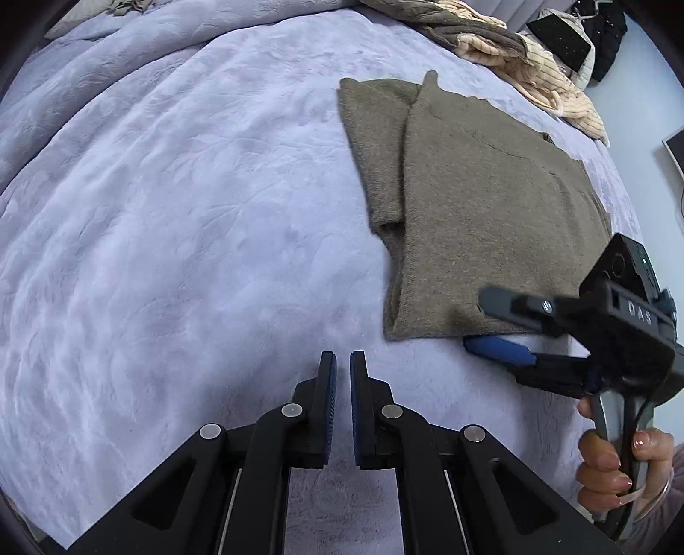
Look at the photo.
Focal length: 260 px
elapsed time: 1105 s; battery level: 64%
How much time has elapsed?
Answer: The elapsed time is 1105 s.
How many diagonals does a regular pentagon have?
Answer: A regular pentagon has five diagonals.
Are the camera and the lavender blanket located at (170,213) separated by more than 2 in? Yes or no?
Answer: Yes.
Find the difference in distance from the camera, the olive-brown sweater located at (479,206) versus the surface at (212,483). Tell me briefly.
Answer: My estimate is 6.6 in.
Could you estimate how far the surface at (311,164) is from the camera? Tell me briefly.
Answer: Roughly 7.3 in from the viewpoint.
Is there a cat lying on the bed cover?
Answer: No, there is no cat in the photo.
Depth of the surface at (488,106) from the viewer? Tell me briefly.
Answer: 10.2 in from the camera.
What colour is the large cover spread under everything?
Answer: Pale lavender
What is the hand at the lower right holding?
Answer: It is holding a black hand-held gripper device.
